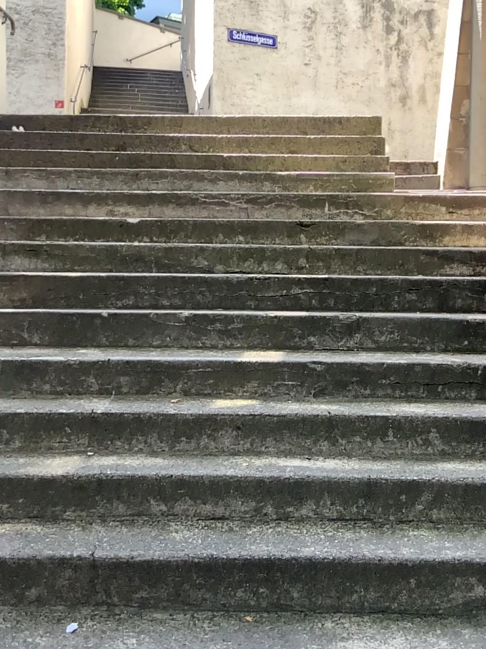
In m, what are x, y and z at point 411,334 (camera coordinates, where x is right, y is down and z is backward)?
(0.75, 0.04, -3.52)

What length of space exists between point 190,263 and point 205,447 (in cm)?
154

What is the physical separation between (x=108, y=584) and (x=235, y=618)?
1.30ft

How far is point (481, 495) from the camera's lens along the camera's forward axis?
2623mm

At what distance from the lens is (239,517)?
2.52 m

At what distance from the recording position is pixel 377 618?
7.27 feet

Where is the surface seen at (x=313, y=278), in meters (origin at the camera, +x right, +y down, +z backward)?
(0.36, -0.23, -4.00)

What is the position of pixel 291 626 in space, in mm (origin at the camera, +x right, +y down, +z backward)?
(133, 820, -2182)

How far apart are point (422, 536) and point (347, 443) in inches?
19.8

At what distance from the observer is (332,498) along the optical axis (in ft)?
8.56

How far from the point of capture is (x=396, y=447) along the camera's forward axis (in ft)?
9.22

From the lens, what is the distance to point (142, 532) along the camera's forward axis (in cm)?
243

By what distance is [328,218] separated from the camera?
4521 mm

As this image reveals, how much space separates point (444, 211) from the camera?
454 cm

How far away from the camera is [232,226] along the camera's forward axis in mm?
4494
